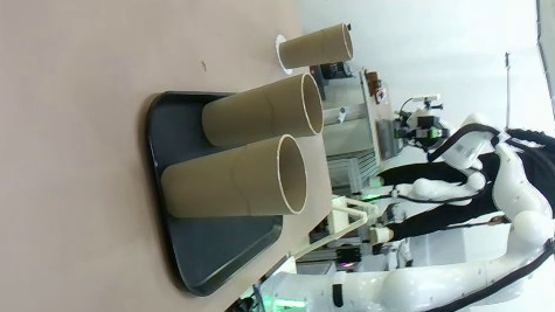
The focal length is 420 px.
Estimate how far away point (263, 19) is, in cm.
86.0
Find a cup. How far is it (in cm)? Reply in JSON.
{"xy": [285, 105], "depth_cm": 51.6}
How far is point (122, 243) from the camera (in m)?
0.408
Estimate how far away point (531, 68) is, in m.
2.586
